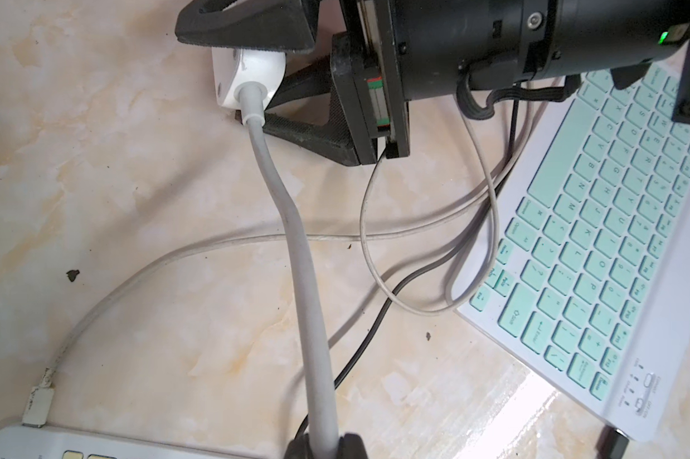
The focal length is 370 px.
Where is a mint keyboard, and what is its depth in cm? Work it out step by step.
Position in the image: (591, 227)
Opposite edges: (526, 194), (665, 248)
Size in pixels = √((665 − 526)² + (248 − 194)²) = 149 px
Actual size ≈ 10.3 cm
Depth = focal length × actual size ÷ size in pixels = 370 × 10.3 ÷ 149 = 25.6 cm
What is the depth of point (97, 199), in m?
0.217
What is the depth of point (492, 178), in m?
0.254
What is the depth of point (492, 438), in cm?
22.0
